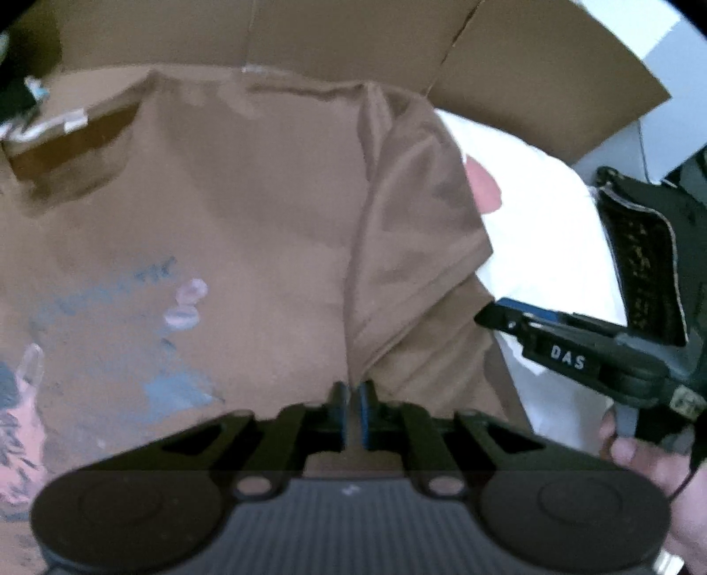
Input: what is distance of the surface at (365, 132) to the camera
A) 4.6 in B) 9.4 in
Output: B)
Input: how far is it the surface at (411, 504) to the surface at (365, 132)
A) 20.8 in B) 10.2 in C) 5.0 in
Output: B)
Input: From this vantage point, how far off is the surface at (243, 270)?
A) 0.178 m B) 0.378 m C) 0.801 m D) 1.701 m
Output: A)
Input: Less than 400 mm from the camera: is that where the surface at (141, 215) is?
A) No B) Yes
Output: B)
